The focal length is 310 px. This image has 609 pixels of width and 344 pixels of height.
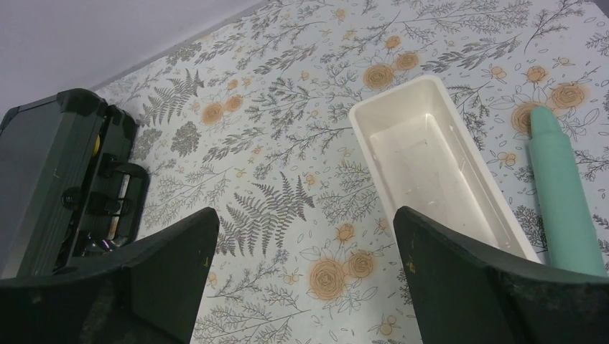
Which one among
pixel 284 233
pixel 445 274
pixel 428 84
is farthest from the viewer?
pixel 284 233

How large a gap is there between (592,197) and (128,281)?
1.218ft

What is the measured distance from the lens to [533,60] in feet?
1.130

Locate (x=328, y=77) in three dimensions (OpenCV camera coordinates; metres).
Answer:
(0.030, -0.139, 0.437)

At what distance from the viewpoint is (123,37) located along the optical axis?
1.863ft

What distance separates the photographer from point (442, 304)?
0.320 feet

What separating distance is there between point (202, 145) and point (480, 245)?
448mm

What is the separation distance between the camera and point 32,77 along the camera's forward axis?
0.609m

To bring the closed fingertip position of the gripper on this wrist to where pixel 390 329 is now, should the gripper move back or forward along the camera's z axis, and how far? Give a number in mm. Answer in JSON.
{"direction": "forward", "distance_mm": 157}

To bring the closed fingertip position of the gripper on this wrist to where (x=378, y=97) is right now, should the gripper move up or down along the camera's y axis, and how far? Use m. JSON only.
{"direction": "up", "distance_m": 0.102}

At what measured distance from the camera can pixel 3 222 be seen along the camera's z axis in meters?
0.411

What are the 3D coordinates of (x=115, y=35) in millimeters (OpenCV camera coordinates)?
(-350, -257, 561)

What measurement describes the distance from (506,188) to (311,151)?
223 mm

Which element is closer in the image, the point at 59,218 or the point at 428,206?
the point at 428,206

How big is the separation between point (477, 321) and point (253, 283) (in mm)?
330

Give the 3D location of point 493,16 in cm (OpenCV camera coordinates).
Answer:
(22.9, -19.8, 38.0)

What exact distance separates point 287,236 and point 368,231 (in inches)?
3.88

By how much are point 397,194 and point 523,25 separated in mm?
253

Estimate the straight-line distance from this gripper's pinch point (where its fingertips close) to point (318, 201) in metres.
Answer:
0.231

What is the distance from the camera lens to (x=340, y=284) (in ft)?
1.107

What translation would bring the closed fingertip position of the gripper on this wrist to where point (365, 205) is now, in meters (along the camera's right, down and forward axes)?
(0.067, 0.016, 0.208)

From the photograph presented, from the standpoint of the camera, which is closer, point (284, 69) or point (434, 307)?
point (434, 307)

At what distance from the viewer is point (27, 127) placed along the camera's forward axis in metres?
0.477

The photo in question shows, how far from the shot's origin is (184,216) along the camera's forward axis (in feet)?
1.458

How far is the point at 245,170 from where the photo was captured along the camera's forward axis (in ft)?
1.424

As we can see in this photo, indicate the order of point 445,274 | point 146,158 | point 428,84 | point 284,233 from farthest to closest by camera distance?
point 146,158
point 284,233
point 428,84
point 445,274

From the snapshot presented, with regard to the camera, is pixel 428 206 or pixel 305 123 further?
pixel 305 123
